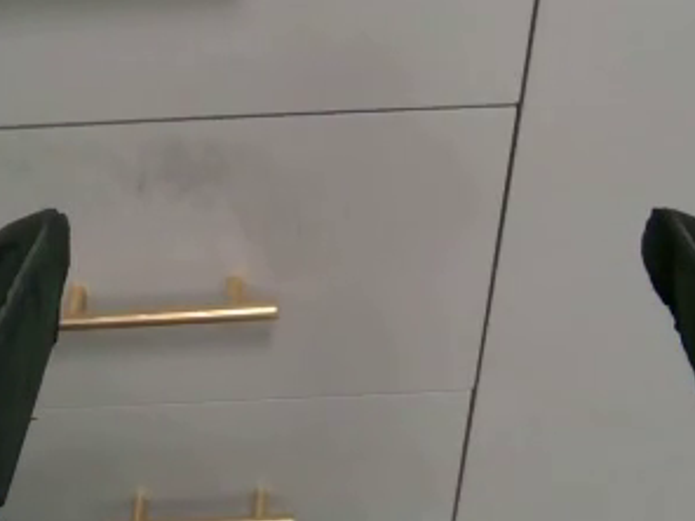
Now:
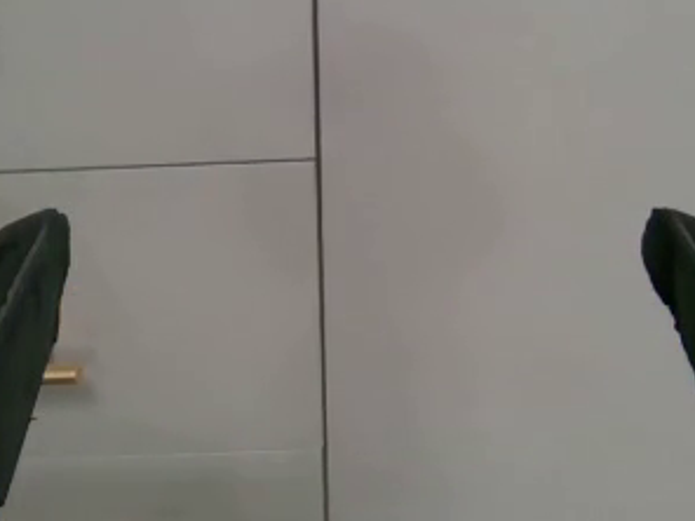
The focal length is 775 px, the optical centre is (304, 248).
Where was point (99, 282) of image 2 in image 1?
[295, 225]
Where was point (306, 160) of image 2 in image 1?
[509, 106]
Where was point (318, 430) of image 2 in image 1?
[468, 372]
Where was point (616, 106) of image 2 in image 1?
out of view
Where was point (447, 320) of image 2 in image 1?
[608, 260]
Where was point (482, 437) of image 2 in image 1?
[620, 378]
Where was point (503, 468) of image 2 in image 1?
[634, 410]
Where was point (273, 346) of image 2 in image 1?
[443, 287]
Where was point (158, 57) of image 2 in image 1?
[394, 3]
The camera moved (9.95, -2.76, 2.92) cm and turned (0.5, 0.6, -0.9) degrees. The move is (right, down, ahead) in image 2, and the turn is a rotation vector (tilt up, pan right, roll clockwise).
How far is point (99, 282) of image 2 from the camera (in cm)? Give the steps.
Same point in image 1: (295, 225)
Lens distortion: small
With the camera's turn undone = (295, 225) rotated by (-0.5, -0.6, 0.9) degrees = (287, 232)
Disparity in x = 287 - 99 = 188 px
Pixels from centre = 287 - 304 = -17 px
Depth = (focal length × move right - pixels from centre × move ahead) / disparity = (775 × 9.95 - (-17) × 2.92) / 188 = (7711.25 - (-49.64)) / 188 = 7760.89 / 188 = 41.3 cm
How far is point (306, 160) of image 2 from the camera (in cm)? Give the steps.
Same point in image 1: (509, 106)
Lens distortion: small
With the camera's turn undone = (509, 106) rotated by (-0.5, -0.6, 0.9) degrees = (502, 117)
Disparity in x = 502 - 306 = 196 px
Pixels from centre = 502 - 304 = 198 px
Depth = (focal length × move right - pixels from centre × move ahead) / disparity = (775 × 9.95 - 198 × 2.92) / 196 = (7711.25 - 578.16) / 196 = 7133.09 / 196 = 36.4 cm
